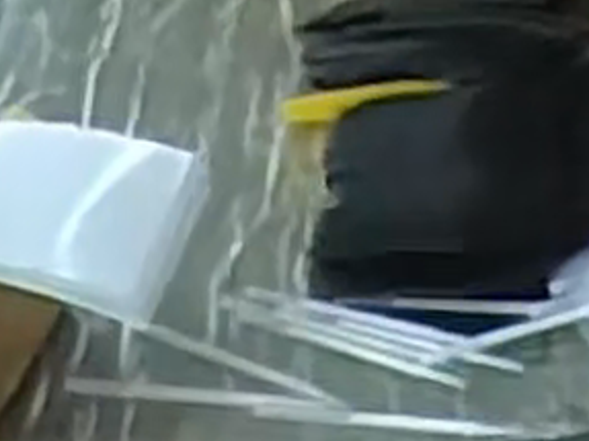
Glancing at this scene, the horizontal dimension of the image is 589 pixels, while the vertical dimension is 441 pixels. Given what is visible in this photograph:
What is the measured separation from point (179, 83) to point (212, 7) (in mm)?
81

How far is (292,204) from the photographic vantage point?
77.7 centimetres

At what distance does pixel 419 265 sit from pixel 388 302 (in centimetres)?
2.2

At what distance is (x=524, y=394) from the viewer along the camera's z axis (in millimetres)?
650

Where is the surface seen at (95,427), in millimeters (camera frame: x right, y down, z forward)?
(-80, 84, 666)

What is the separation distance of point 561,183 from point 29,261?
0.805 feet

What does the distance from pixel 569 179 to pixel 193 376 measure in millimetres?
192

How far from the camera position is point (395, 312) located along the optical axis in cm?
69.8

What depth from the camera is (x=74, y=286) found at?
619 mm

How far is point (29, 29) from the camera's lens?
94.2cm

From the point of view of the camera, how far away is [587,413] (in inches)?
25.02

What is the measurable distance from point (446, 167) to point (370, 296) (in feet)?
0.242

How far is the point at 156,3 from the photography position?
955mm

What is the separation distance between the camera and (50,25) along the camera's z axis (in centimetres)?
94.3

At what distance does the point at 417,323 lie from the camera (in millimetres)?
692

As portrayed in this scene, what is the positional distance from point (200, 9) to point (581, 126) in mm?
275

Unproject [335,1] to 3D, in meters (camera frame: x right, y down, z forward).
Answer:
(0.024, -0.125, 0.940)

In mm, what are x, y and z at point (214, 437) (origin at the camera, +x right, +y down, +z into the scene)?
(-32, 87, 654)
